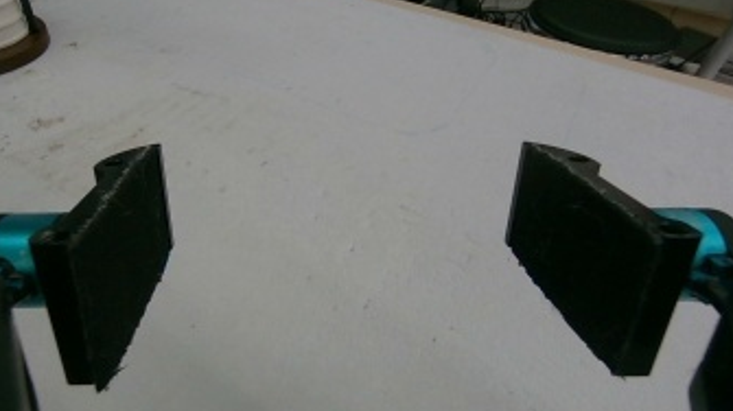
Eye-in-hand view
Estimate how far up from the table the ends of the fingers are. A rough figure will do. 96 mm.
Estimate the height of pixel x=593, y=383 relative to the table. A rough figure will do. 0 mm.
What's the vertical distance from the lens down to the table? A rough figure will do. 177 mm.
